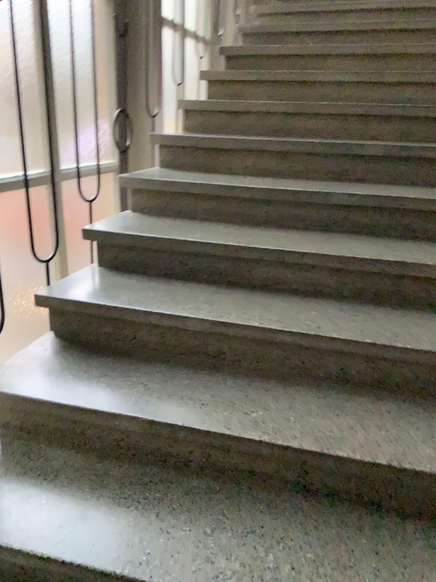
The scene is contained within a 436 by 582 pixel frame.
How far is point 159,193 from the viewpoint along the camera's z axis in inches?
80.3

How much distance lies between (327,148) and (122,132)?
0.92 metres

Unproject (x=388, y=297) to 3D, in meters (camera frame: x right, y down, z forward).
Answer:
(0.57, 0.04, 1.59)

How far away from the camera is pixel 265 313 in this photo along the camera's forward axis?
1.49 meters

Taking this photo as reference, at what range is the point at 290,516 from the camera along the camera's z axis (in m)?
1.13

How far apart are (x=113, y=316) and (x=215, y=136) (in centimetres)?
115

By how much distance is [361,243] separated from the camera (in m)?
1.71

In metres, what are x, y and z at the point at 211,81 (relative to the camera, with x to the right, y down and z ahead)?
(-0.03, -1.19, 2.83)

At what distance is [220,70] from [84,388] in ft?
7.40

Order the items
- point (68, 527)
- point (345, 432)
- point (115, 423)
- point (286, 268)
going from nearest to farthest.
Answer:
point (68, 527) < point (345, 432) < point (115, 423) < point (286, 268)

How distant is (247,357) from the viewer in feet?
4.82

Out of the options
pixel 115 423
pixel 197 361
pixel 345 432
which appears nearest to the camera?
pixel 345 432

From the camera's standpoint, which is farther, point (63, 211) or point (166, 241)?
point (63, 211)

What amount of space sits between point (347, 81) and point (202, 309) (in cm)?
172

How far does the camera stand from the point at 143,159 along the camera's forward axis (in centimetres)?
218

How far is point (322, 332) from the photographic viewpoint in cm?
139

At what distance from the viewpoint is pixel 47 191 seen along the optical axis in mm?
1938

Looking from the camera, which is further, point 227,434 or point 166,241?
point 166,241

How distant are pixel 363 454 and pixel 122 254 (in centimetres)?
110

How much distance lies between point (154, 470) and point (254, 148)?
155 cm

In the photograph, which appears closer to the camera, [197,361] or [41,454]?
[41,454]

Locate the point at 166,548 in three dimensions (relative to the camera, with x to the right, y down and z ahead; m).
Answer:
(-0.11, 0.57, 1.03)

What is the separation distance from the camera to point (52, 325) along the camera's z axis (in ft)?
5.37
